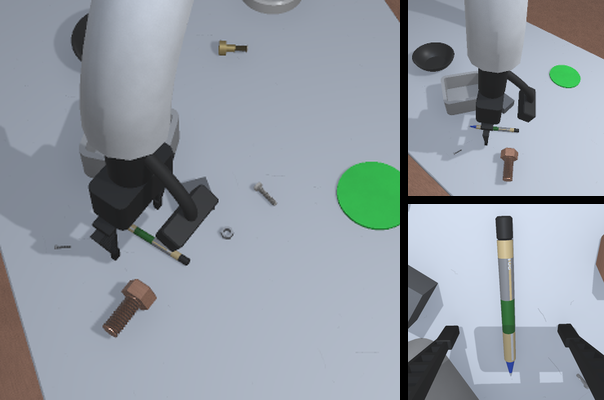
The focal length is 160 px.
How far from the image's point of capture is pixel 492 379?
0.14 metres

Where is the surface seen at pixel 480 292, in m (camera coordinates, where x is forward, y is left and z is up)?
(0.111, 0.017, 0.006)

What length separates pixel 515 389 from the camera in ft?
0.49

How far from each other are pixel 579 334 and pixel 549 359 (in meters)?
0.03

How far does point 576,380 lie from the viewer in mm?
144

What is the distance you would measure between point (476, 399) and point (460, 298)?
10.0 cm

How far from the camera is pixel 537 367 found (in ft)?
0.45

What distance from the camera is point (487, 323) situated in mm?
121

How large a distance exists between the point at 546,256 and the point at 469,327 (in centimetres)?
7.3

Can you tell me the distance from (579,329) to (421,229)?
0.12 meters

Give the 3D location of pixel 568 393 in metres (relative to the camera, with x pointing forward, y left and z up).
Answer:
(0.151, -0.057, -0.085)

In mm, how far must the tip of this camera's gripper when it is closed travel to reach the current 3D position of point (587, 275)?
63

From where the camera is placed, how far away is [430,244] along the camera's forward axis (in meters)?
0.10

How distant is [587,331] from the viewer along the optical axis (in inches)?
4.81

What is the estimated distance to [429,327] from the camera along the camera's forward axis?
12.3cm

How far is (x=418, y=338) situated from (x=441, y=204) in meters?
0.09

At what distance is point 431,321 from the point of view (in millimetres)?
121

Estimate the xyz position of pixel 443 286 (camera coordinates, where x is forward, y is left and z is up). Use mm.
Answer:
(110, 41, 10)
